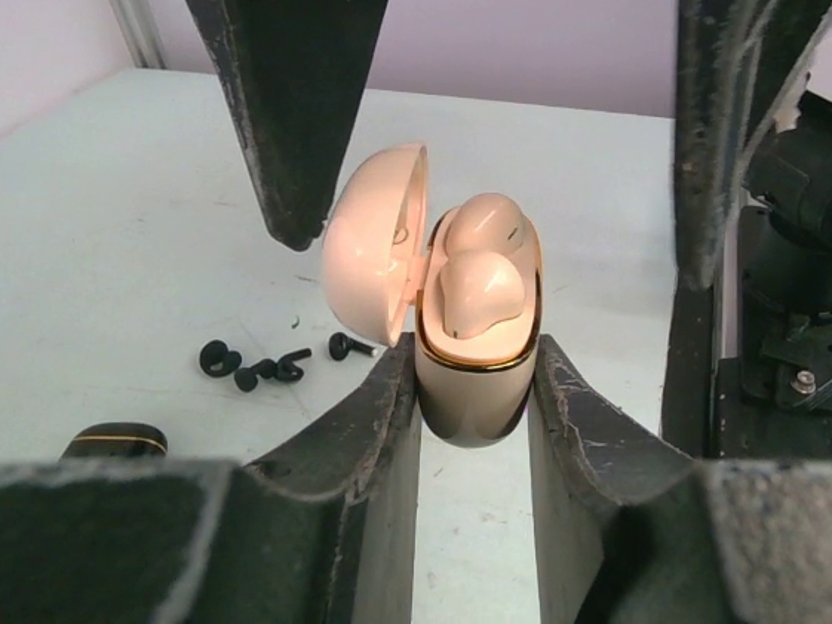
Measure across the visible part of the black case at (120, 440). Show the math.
Actual size ≈ 5.1 cm
Opposite edges: (71, 440), (166, 440)
Size in the image = 166 − 71 = 95 px
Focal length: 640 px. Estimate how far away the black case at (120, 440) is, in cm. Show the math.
Depth = focal length × actual size ÷ size in the image = 640 × 5.1 ÷ 95 = 34.4 cm
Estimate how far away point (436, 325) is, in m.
0.108
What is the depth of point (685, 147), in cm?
10.0
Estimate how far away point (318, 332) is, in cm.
43.8
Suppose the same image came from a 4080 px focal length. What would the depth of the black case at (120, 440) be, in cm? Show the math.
Depth = focal length × actual size ÷ size in the image = 4080 × 5.1 ÷ 95 = 219.0 cm
